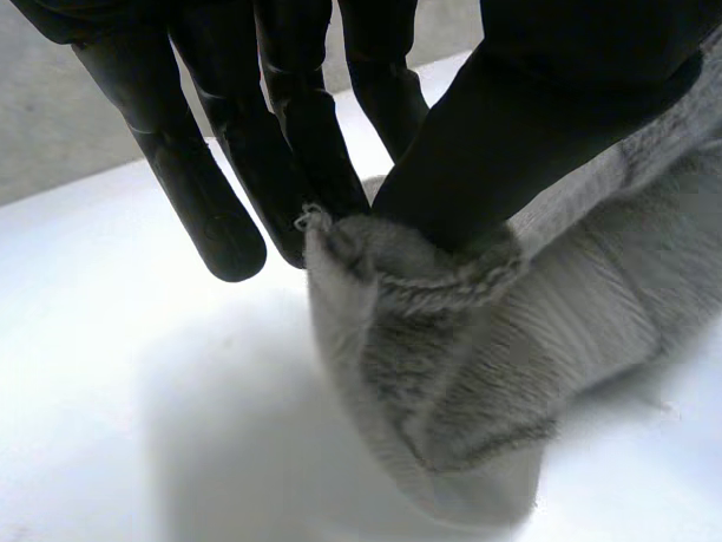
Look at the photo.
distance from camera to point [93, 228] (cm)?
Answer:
49.1 centimeters.
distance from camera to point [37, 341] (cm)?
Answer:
35.9 centimeters.
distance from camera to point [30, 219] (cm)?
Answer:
54.3 centimeters.
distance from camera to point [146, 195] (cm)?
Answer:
54.1 centimeters.
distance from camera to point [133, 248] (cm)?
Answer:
44.5 centimeters.
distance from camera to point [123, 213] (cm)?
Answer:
51.0 centimeters.
